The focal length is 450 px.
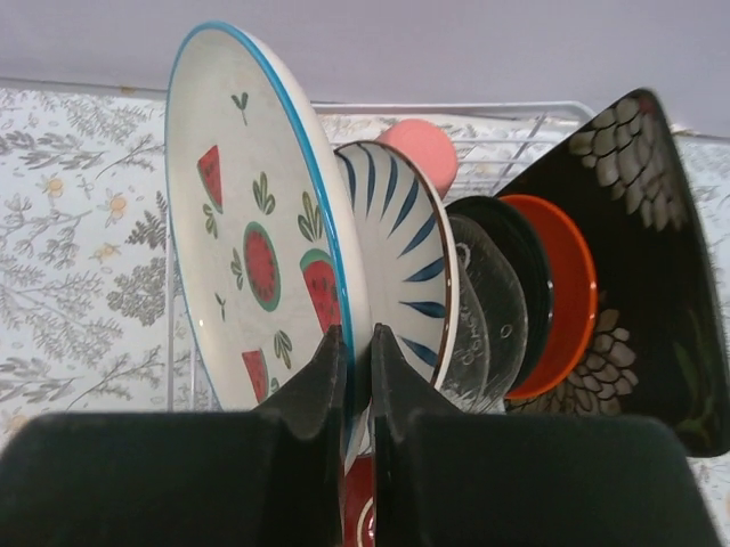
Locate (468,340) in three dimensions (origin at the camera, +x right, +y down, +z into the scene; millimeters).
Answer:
(66, 39, 286)

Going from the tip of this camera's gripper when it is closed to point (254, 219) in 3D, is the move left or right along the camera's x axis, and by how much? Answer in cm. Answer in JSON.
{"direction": "left", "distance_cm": 4.8}

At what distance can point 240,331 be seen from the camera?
237mm

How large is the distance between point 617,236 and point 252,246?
0.717ft

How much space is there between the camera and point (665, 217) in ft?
0.774

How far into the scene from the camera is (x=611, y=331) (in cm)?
28.2

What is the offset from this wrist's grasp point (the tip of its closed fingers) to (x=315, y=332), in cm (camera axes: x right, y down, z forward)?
(-1.8, 0.2, 2.9)

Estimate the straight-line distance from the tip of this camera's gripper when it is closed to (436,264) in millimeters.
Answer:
93

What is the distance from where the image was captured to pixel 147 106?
422mm

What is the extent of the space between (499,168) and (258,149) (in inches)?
12.71

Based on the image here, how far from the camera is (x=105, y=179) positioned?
1.316 ft

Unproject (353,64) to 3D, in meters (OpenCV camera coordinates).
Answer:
(-0.011, -0.198, 0.412)

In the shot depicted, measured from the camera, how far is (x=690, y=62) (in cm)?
40.5

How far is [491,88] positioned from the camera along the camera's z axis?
0.442m

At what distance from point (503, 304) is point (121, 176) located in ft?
1.145

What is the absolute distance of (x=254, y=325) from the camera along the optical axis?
0.729 feet

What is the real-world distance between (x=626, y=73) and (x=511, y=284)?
0.955 ft

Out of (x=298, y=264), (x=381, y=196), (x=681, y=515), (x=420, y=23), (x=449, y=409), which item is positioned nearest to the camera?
(x=681, y=515)

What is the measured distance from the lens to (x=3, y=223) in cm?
38.3

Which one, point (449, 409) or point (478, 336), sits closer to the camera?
point (449, 409)

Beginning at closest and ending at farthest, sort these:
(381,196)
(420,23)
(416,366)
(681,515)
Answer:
(681,515)
(416,366)
(381,196)
(420,23)

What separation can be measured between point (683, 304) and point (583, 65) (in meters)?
0.288

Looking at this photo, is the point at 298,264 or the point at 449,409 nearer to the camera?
the point at 449,409

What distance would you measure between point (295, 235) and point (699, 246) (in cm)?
18.8

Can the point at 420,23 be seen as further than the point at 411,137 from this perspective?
Yes

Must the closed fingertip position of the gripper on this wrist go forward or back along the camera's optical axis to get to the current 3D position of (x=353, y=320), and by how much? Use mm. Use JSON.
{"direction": "back", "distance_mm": 23}

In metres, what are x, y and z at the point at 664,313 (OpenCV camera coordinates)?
(0.161, 0.019, 0.239)
